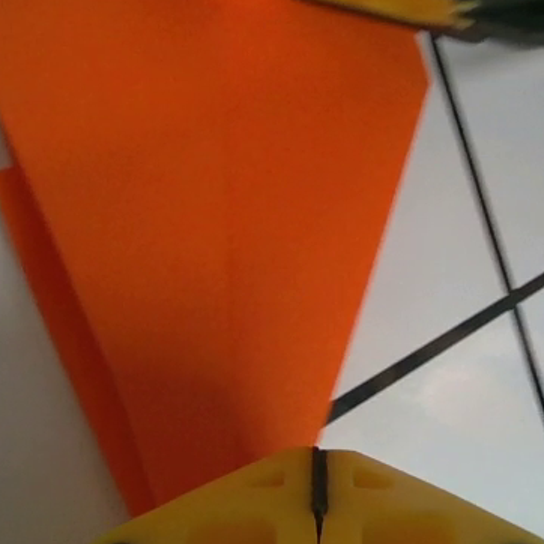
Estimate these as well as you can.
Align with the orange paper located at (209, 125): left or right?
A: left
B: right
A
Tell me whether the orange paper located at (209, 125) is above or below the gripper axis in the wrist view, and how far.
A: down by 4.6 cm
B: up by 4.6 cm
B
